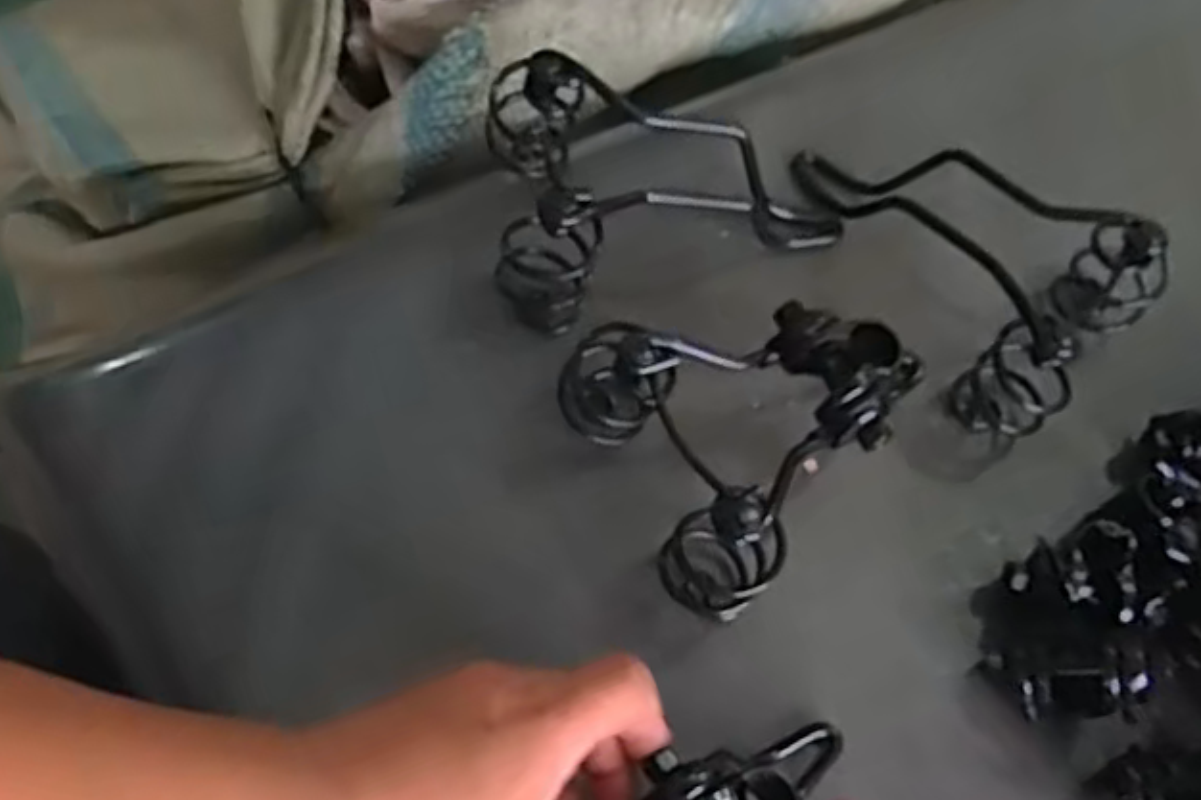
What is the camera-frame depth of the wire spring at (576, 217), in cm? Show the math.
Opposite edges: (502, 233), (842, 233)
True size parallel to the image plane ≈ 16.2 cm
Apparent size = 842 - 502 = 340 px
Focal length ≈ 1140 px
Distance = focal length · true size / apparent size = 1140 · 16.2 / 340 = 54.3 cm
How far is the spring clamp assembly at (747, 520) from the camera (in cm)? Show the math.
Opposite edges: (888, 326), (671, 599)
True size parallel to the image plane ≈ 15.4 cm
Apparent size = √((888 - 671)² + (599 - 326)²) = 349 px
Distance = focal length · true size / apparent size = 1140 · 15.4 / 349 = 50.3 cm
